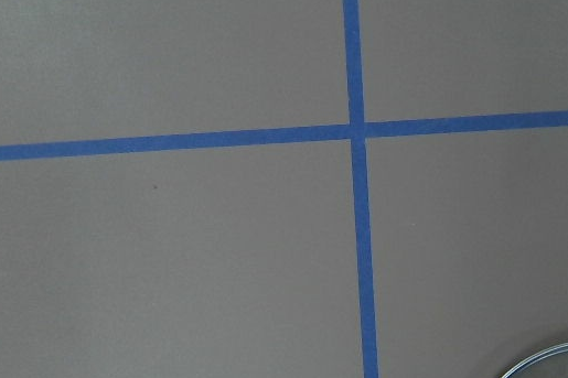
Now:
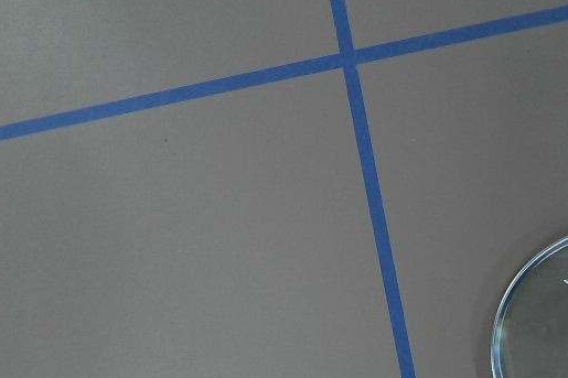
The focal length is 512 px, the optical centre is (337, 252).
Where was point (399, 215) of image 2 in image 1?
[389, 299]
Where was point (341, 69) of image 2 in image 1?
[348, 141]
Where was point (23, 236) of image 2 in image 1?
out of view
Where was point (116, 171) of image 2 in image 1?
[98, 211]
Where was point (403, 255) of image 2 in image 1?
[386, 340]
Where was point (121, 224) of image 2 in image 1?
[96, 267]
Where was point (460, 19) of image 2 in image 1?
[478, 107]
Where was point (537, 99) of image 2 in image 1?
[546, 201]
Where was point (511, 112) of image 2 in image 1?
[517, 210]
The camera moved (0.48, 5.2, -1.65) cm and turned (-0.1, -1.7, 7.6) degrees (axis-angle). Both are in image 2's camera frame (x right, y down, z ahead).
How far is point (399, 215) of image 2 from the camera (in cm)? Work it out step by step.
Same point in image 1: (389, 299)
Lens distortion: small
With the camera's turn undone = (389, 299) rotated by (0.1, 1.7, -7.6) degrees = (410, 290)
Disparity in y = 290 - 215 = 75 px
Pixels from centre = 290 - 252 = 38 px
Depth = (focal length * move down - pixels from centre * move ahead) / disparity = (512 * 5.2 - 38 * (-1.65)) / 75 = (2662.4 - (-62.7)) / 75 = 2725.1 / 75 = 36.3 cm
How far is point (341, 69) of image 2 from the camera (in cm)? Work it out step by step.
Same point in image 1: (348, 141)
Lens distortion: small
With the camera's turn undone = (348, 141) rotated by (0.1, 1.7, -7.6) degrees = (348, 139)
Disparity in y = 139 - 69 = 70 px
Pixels from centre = 139 - 252 = -113 px
Depth = (focal length * move down - pixels from centre * move ahead) / disparity = (512 * 5.2 - (-113) * (-1.65)) / 70 = (2662.4 - 186.45) / 70 = 2475.95 / 70 = 35.4 cm
